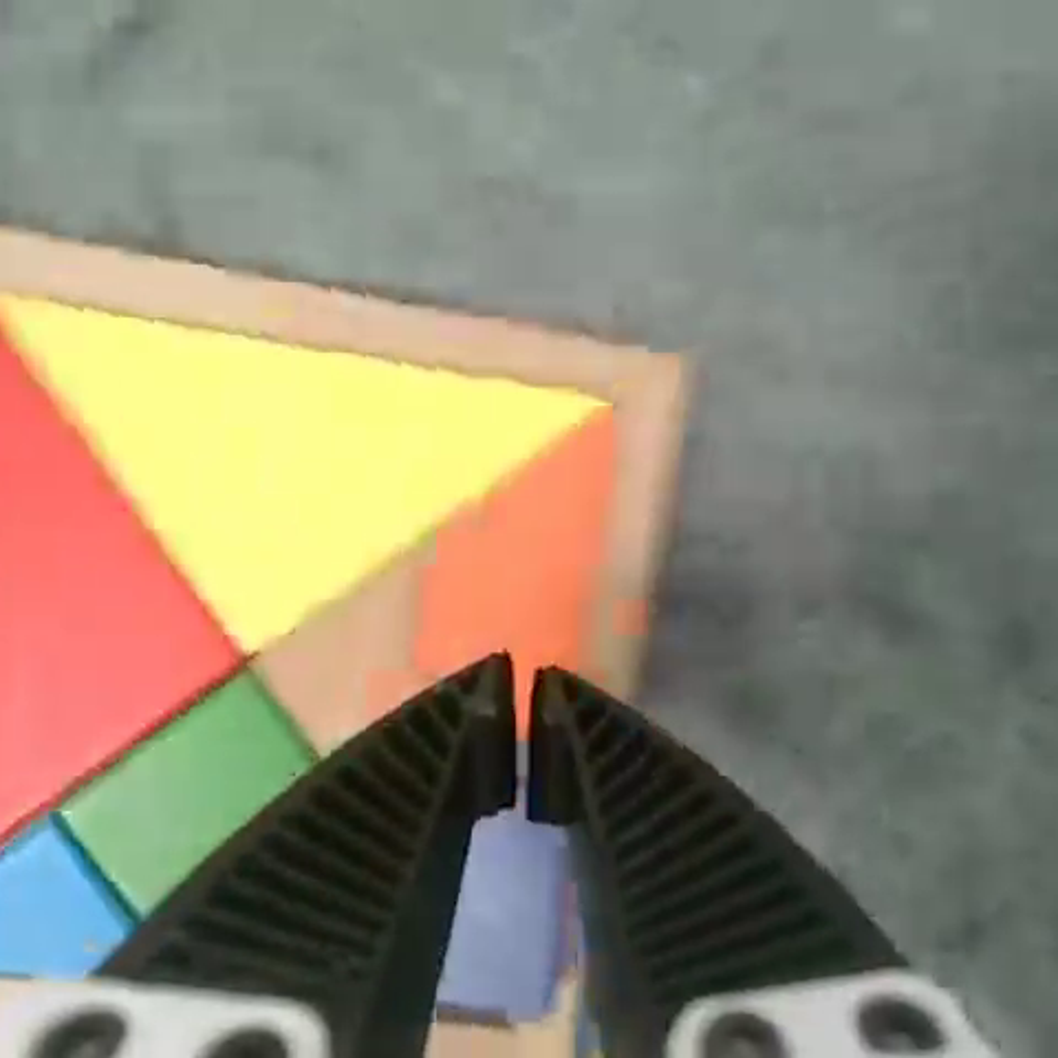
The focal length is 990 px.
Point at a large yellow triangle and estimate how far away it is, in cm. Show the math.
Position in the image: (289, 455)
Edges: (245, 651), (296, 347)
Apparent size = √((296 - 245)² + (651 - 347)²) = 308 px
True size ≈ 4.8 cm
Distance from the camera = focal length × true size / apparent size = 990 × 4.8 / 308 = 15.4 cm
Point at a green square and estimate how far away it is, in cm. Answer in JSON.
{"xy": [192, 783], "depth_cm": 15.3}
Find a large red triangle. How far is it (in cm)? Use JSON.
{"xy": [36, 574], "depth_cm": 15.0}
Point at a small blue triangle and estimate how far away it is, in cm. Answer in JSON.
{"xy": [3, 918], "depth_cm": 15.0}
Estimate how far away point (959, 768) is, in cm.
17.4
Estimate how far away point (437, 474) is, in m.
0.158
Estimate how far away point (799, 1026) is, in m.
0.072
